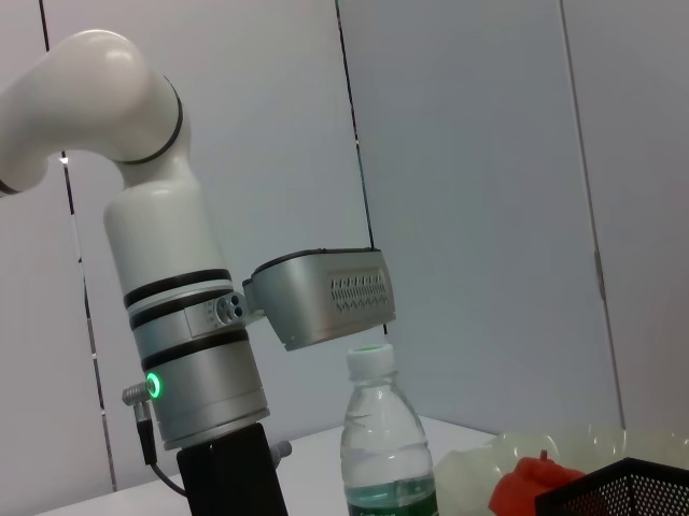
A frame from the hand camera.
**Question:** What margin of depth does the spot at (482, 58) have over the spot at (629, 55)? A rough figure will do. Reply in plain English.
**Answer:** 16cm.

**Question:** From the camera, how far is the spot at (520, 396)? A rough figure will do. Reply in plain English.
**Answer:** I'd estimate 76cm.

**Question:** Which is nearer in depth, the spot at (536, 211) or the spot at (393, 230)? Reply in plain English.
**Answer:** Looks like the spot at (536, 211).

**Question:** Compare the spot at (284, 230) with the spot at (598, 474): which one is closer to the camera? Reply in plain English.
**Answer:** The spot at (598, 474) is in front.

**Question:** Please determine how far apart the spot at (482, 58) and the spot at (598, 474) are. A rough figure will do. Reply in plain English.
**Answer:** Around 52cm, point to point.

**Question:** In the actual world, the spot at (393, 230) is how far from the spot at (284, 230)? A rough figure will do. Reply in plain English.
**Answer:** That's roughly 16cm.

